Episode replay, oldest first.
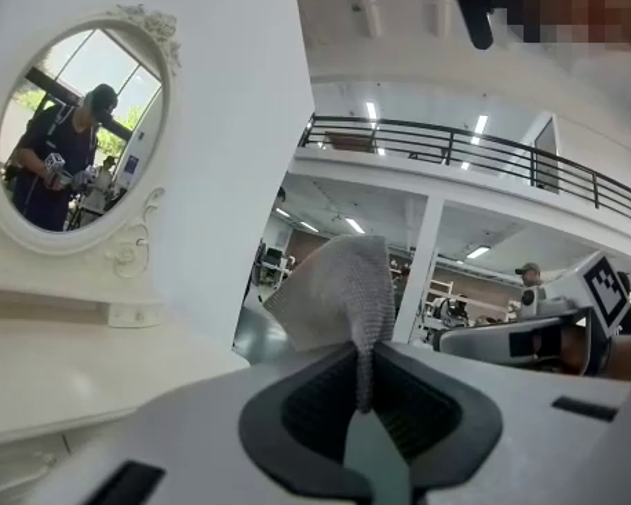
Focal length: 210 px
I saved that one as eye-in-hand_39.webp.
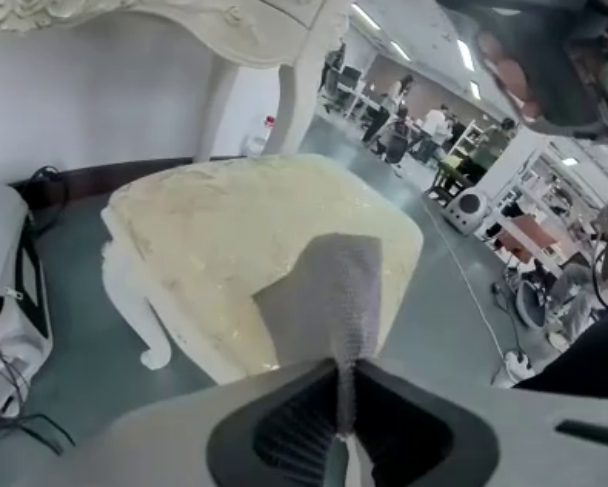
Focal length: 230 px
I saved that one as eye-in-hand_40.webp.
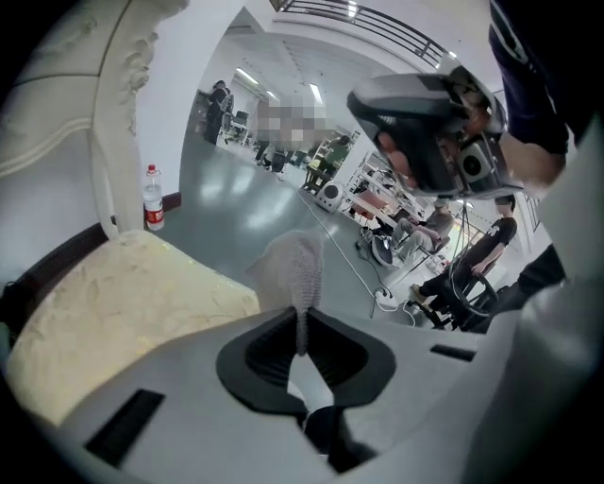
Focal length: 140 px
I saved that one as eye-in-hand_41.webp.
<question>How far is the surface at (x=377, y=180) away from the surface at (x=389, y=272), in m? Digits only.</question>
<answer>1.36</answer>
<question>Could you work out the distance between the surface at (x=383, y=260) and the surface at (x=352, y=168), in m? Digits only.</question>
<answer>1.31</answer>
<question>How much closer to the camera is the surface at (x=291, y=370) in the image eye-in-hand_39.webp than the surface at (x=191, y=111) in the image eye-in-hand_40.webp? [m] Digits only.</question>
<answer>0.58</answer>
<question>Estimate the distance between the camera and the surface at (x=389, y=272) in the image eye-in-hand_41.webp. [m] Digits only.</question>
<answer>1.43</answer>
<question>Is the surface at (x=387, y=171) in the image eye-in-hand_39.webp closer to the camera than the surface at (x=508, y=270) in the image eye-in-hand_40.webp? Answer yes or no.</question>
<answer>no</answer>
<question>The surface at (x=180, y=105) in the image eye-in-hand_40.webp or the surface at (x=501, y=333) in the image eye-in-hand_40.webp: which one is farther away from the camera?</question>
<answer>surface at (x=501, y=333) in the image eye-in-hand_40.webp</answer>
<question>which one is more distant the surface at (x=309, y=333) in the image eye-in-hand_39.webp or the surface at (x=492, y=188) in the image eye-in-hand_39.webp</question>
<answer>surface at (x=492, y=188) in the image eye-in-hand_39.webp</answer>
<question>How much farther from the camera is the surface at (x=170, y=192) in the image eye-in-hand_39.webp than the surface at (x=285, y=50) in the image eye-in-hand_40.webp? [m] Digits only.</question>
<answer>0.32</answer>
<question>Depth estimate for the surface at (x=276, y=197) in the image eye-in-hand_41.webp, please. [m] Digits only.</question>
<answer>1.55</answer>
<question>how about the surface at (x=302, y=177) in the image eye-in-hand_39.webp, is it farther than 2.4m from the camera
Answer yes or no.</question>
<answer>yes</answer>
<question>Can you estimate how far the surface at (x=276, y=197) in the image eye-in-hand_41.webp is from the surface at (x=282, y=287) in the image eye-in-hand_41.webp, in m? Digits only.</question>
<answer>1.54</answer>
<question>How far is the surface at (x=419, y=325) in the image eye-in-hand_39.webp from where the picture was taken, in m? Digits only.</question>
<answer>2.31</answer>
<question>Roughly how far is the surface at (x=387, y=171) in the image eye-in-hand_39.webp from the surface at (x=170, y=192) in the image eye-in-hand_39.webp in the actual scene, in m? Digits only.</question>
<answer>2.52</answer>
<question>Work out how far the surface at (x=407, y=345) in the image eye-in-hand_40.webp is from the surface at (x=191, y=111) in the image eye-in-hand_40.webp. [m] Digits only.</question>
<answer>1.07</answer>
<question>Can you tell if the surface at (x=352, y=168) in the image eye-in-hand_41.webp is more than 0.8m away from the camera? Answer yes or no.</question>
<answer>yes</answer>
